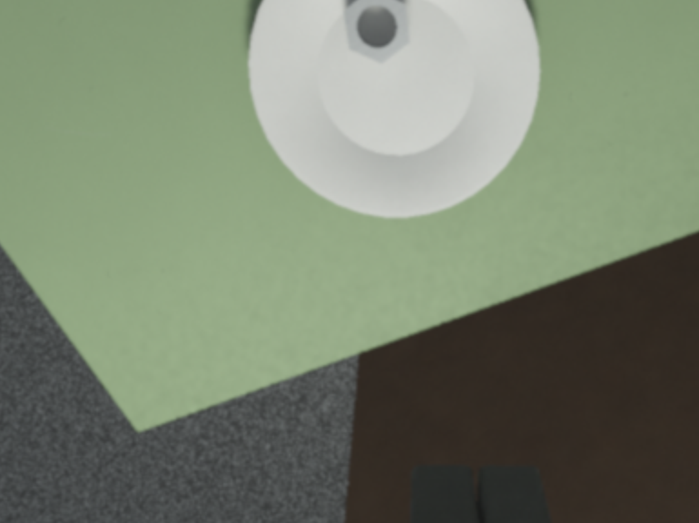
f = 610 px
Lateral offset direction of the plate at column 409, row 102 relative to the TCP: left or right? My answer: left.
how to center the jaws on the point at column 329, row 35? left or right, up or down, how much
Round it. Roughly 0.06 m left and 0.06 m up.
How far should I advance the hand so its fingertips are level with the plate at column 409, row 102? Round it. 0.27 m along the approach axis.
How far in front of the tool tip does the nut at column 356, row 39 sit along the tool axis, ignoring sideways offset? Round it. Close to 0.25 m.
